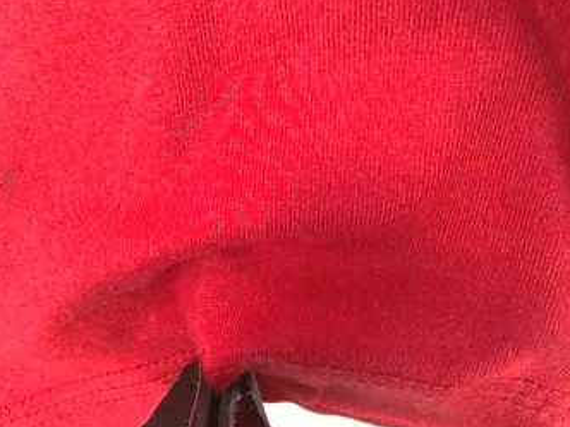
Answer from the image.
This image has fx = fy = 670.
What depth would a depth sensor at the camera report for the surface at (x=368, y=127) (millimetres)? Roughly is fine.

104

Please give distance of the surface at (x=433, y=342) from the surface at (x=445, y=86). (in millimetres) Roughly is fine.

46

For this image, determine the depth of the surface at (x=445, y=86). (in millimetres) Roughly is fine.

101

